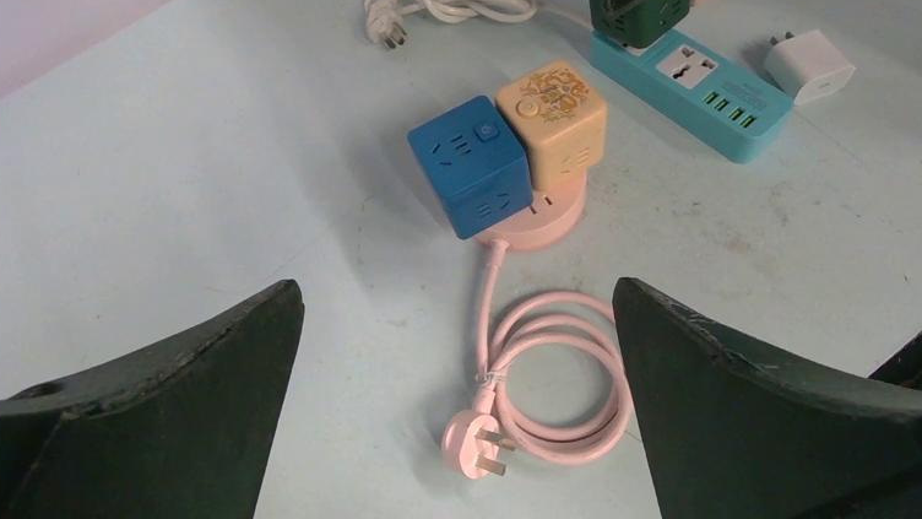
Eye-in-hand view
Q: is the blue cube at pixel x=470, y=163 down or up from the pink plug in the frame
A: up
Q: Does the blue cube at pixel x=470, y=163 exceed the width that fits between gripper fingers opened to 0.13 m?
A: no
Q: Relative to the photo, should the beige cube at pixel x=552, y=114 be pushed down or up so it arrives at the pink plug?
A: down
